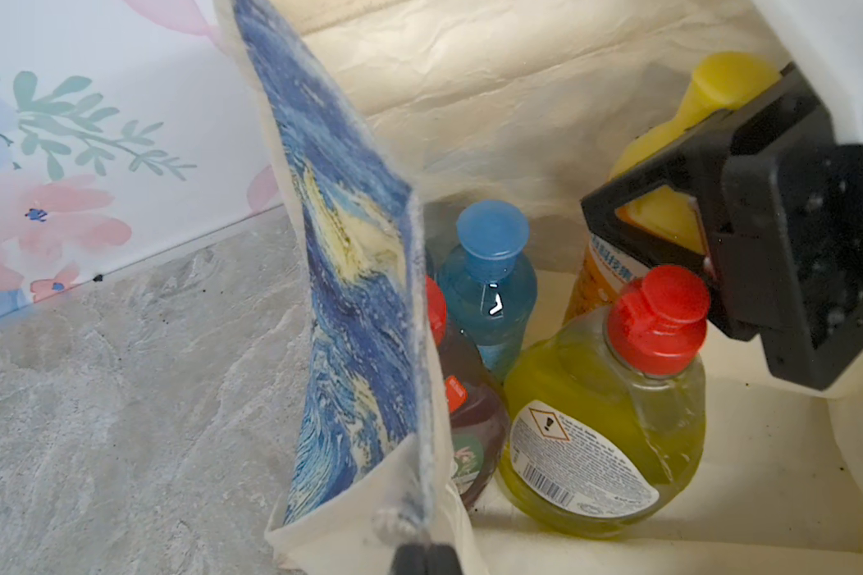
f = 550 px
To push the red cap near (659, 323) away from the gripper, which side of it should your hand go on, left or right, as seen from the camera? left
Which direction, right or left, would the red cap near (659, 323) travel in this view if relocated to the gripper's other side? left
